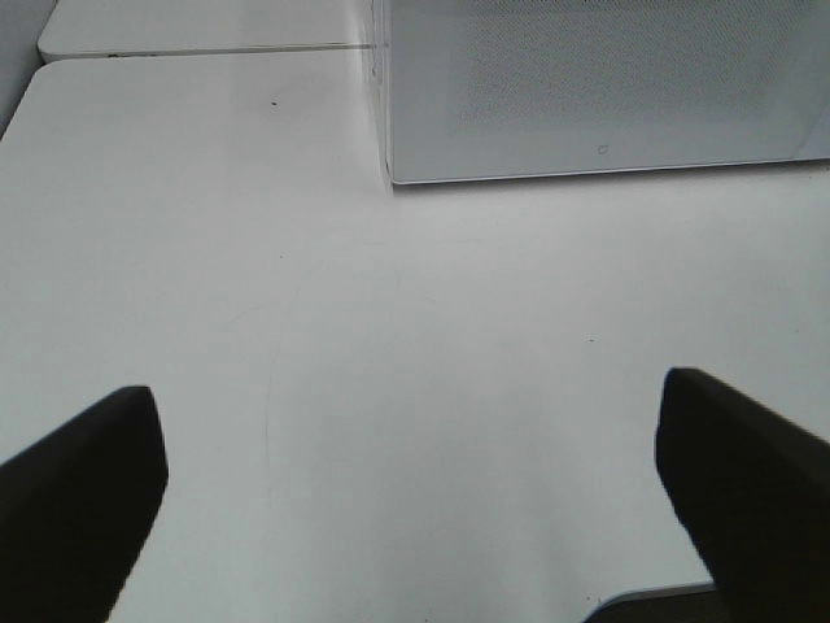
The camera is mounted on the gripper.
Q: move needed by the fingertips to reach the microwave @ (497, 87), gripper frame
Round it. Write numbers in words.
A: Right three inches / up two inches / forward fifteen inches.
